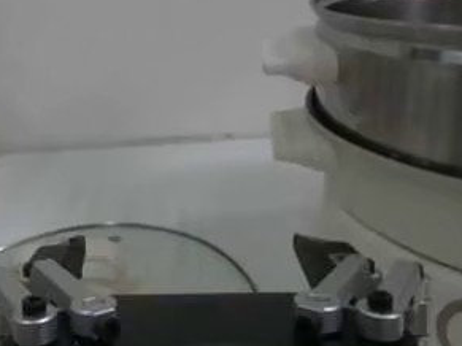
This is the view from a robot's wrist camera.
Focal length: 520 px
what depth is the lid at (x=143, y=257) at
No need to be exact.

18 inches.

Can the hand, opened 0.8 inches, get around the handle at (x=302, y=57)? Write 1 for yes and 0 for no.

0

